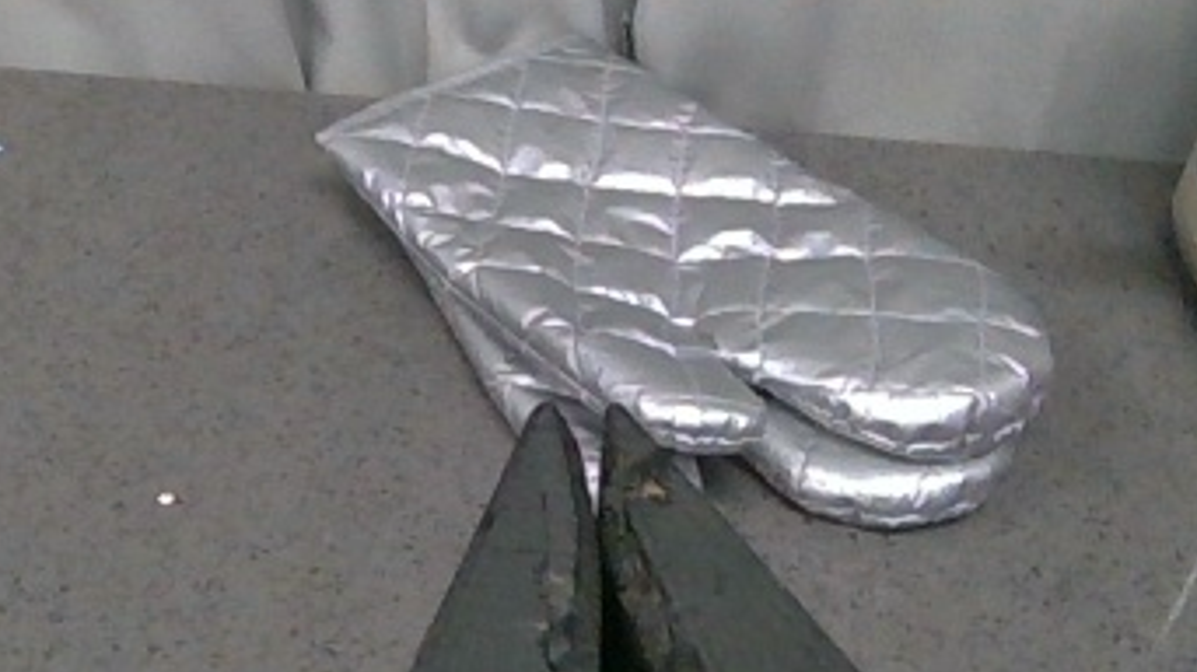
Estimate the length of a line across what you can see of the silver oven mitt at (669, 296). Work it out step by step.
Real size ≈ 27.4 cm
Edge pixels: (355, 115), (991, 482)
Size in pixels = √((991 - 355)² + (482 - 115)²) = 734 px
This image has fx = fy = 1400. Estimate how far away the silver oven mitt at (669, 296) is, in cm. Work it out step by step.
Distance = focal length × real size / size in pixels = 1400 × 27.4 / 734 = 52.3 cm
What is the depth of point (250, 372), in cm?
50.9
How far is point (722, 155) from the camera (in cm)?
55.5
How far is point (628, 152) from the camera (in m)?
0.559
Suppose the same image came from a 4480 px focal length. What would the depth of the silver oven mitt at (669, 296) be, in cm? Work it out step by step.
Distance = focal length × real size / size in pixels = 4480 × 27.4 / 734 = 167.2 cm
